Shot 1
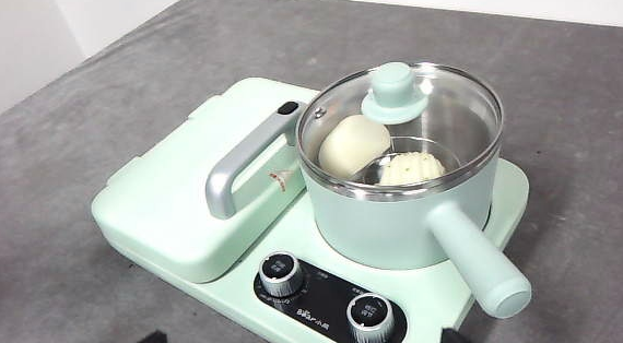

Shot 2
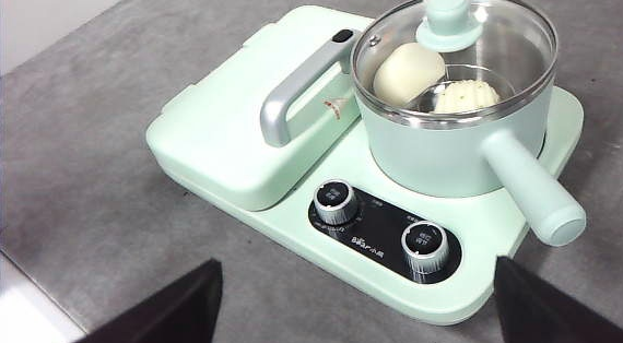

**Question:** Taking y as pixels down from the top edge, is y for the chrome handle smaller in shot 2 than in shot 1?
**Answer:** yes

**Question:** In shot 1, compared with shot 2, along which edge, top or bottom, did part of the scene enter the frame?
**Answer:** top

